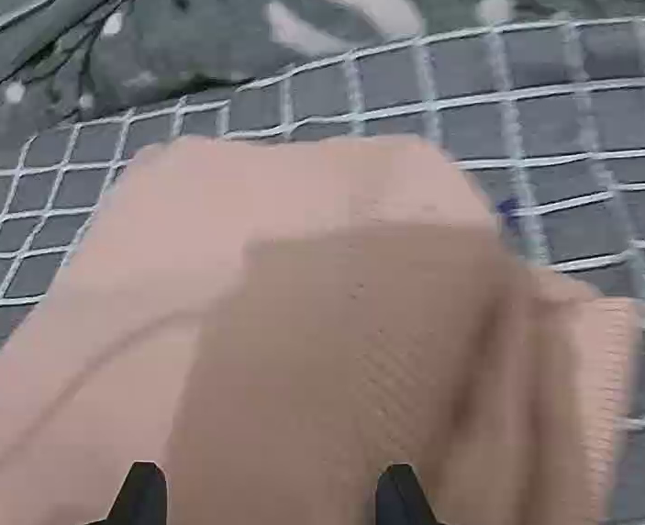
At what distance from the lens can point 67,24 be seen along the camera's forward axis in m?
0.38

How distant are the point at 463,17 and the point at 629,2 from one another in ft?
0.34

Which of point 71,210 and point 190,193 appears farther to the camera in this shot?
point 71,210

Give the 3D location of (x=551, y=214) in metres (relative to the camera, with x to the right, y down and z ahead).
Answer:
(0.107, -0.025, 0.249)

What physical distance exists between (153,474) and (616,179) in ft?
0.81

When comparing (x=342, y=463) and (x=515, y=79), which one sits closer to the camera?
(x=342, y=463)

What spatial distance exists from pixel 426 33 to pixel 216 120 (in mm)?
139

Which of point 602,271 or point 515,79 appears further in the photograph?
point 515,79

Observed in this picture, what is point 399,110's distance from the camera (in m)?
0.31

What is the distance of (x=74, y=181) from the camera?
362 mm

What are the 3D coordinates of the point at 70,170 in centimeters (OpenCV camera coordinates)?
(-17.5, -6.9, 36.8)

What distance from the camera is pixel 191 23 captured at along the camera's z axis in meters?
0.34

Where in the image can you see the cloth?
(316,353)

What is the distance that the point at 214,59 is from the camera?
1.163 feet

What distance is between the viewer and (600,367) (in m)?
0.16

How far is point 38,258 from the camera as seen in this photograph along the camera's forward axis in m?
0.32

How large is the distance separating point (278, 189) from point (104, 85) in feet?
0.81

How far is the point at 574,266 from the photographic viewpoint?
0.734 ft
